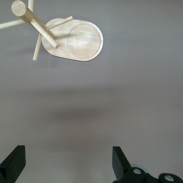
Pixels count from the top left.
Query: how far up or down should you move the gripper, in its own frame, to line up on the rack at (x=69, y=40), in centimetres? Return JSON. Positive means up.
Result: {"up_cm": 21.5}
